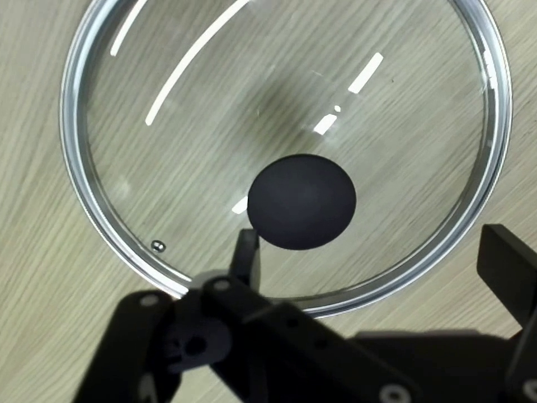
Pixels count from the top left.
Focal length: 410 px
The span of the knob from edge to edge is 2 inches.
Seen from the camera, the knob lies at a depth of 8 inches.
